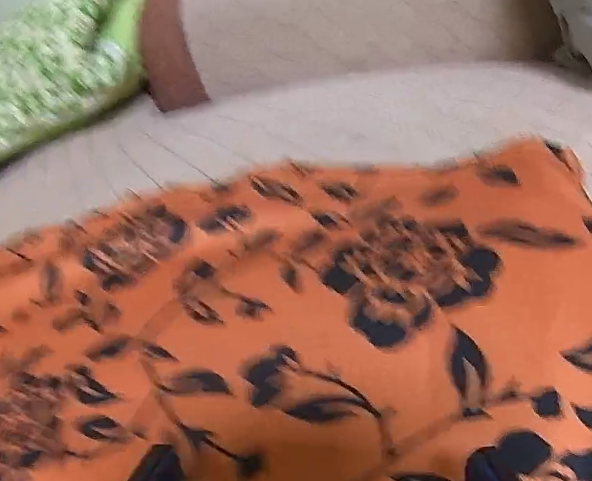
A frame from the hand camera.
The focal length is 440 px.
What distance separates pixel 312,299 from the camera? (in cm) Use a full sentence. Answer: The camera is separated from pixel 312,299 by 19.4 cm.
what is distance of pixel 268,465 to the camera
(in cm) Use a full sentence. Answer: From the lens, pixel 268,465 is about 14.2 cm away.
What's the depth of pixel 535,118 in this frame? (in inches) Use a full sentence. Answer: The camera is separated from pixel 535,118 by 12.0 in.
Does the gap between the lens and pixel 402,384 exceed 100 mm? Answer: Yes.
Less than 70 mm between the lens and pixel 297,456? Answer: No.
